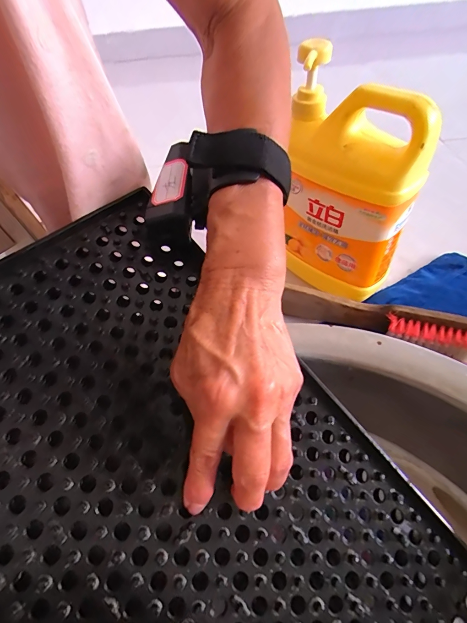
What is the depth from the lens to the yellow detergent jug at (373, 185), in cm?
35.7
